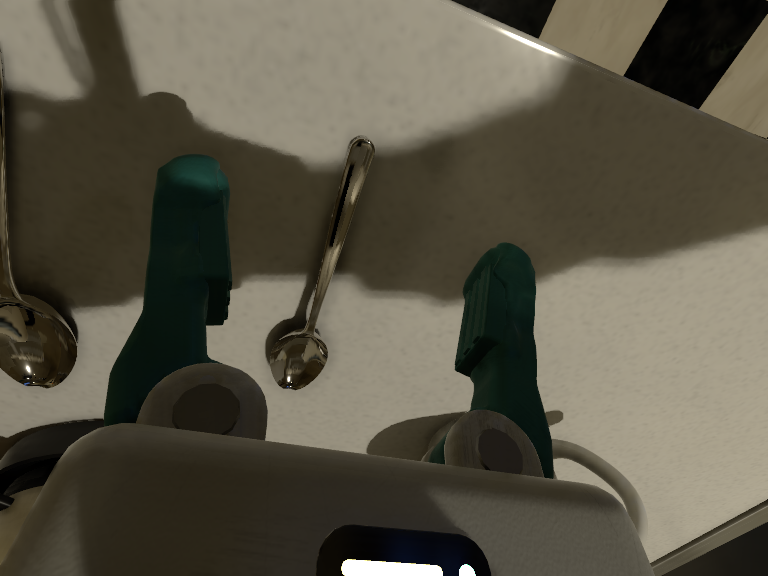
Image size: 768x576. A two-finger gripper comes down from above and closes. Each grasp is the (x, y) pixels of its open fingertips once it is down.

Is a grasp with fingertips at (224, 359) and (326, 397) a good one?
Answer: No

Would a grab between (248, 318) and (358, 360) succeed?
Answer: Yes

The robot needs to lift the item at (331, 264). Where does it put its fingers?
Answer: [[281, 297], [345, 305]]

